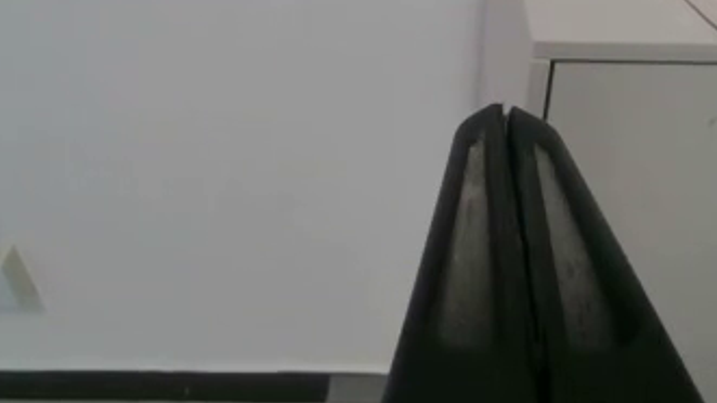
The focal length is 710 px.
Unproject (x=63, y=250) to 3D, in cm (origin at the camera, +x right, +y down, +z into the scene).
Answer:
(-34.7, 5.6, 88.2)

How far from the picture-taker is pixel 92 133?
0.764 m

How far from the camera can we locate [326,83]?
0.701 meters

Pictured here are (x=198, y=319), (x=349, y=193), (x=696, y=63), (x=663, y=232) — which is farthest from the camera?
(x=198, y=319)

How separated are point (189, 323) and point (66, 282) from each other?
158 mm

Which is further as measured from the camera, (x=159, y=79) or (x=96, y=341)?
(x=96, y=341)

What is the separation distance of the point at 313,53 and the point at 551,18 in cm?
37.5

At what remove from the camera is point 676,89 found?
0.335 meters

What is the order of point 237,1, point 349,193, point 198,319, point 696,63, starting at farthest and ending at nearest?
point 198,319
point 349,193
point 237,1
point 696,63

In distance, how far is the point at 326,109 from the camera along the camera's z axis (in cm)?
72.1

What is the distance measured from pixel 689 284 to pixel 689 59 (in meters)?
0.175

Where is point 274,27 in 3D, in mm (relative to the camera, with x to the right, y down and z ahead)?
(-79, -164, 666)

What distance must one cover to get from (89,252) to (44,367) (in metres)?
0.260

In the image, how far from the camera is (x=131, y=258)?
0.887 metres

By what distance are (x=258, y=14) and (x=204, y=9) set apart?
0.049m

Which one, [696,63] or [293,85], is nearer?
[696,63]

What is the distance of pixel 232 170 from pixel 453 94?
25.7 centimetres

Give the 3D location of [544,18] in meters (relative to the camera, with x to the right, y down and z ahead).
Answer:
(0.092, -0.091, 0.337)

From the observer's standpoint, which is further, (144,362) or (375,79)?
(144,362)

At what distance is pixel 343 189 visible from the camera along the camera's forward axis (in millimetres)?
791

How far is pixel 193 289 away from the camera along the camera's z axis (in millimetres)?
917

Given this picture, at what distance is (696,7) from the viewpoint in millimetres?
338

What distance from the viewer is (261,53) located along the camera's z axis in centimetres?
68.6
